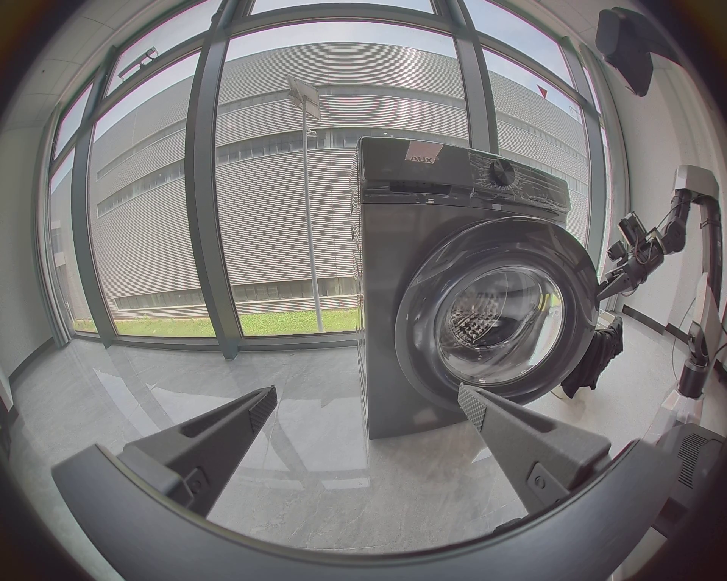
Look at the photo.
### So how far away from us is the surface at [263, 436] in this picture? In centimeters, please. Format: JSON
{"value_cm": 56.4}

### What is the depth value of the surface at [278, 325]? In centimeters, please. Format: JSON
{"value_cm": 111.6}

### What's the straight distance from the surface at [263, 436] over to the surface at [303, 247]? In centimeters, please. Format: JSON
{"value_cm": 86.2}

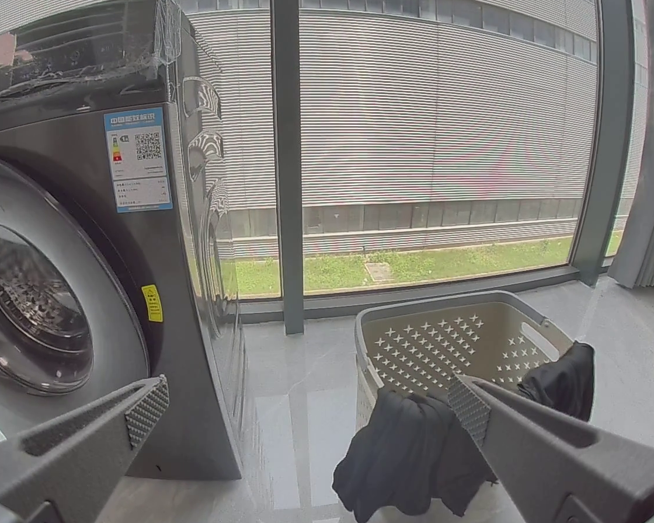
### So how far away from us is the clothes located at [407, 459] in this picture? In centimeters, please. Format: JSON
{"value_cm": 35.9}

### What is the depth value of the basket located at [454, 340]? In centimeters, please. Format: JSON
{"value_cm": 64.7}

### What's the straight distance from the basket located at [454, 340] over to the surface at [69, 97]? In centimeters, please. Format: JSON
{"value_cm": 77.2}

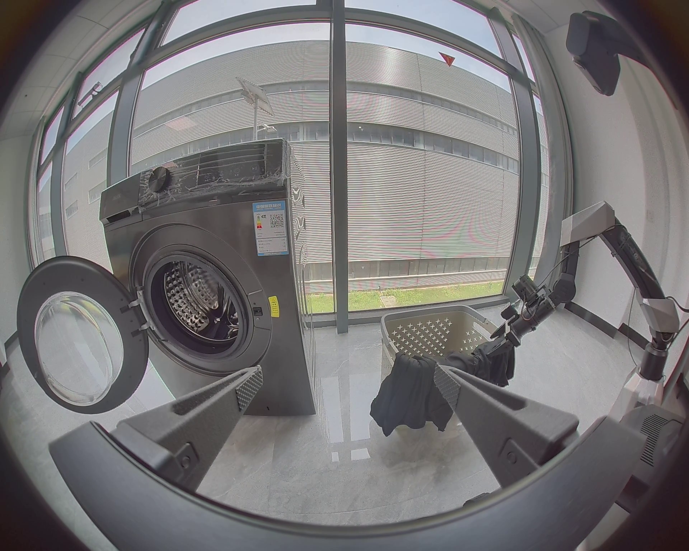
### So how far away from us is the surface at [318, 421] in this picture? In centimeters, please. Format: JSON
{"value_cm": 55.7}

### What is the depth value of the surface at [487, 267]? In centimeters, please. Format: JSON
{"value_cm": 124.9}

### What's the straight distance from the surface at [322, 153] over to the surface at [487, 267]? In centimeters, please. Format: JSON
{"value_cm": 142.6}

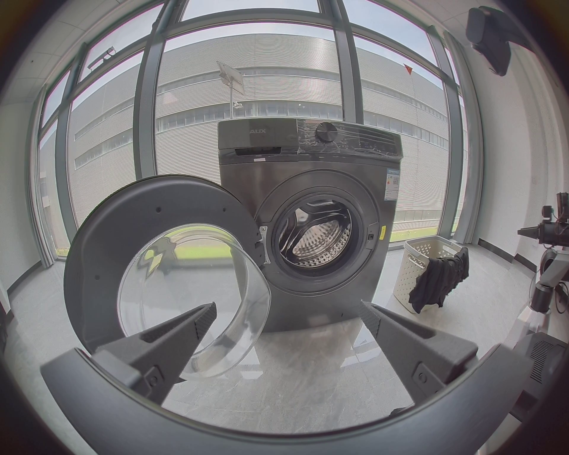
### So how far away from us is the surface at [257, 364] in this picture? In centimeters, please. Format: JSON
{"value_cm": 48.3}

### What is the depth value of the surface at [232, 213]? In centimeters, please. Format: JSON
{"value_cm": 31.5}

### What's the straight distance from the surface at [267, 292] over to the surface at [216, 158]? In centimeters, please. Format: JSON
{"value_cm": 98.1}

